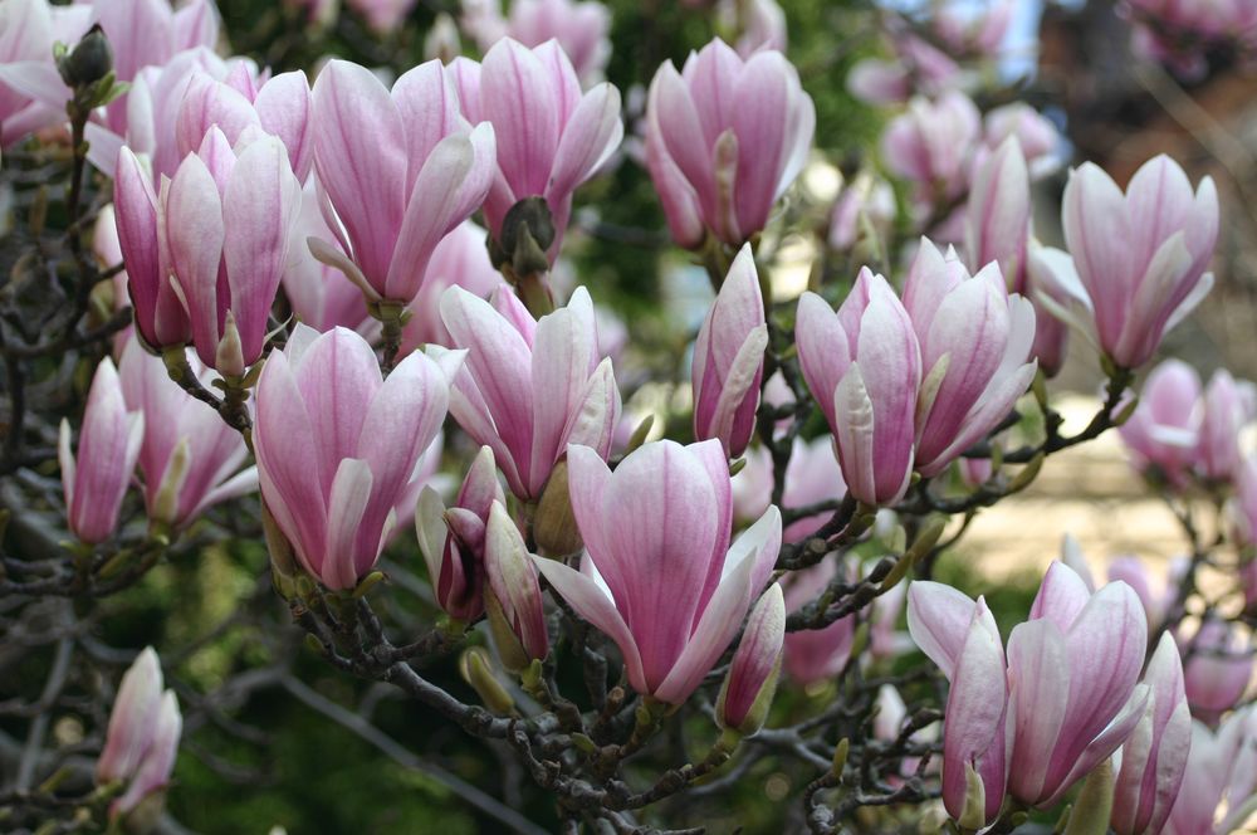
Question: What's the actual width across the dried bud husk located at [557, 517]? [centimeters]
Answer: I'd say 1.4 centimetres.

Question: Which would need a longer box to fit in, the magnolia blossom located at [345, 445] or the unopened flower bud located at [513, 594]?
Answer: The magnolia blossom is the larger one.

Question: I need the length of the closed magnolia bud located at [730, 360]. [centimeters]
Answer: Somewhere around 7.2 centimetres.

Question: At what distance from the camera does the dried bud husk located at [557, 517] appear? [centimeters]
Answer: Looks like 64.9 centimetres.

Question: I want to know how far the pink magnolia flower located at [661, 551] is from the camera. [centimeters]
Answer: I'd say 60.5 centimetres.

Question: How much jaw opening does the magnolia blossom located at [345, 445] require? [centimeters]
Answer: Best guess: 5.3 centimetres.

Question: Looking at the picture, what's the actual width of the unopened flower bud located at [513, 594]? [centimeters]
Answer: Close to 1.8 centimetres.

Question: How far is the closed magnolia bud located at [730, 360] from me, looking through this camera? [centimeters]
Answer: 68.6 centimetres.

